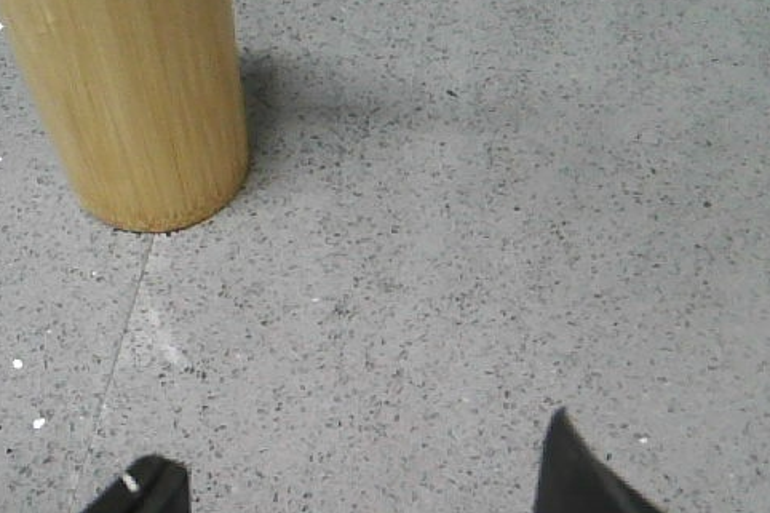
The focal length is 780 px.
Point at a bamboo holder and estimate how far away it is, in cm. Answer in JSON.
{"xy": [115, 13], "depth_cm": 24.5}
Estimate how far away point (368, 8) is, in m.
0.42
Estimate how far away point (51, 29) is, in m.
0.25
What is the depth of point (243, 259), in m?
0.33
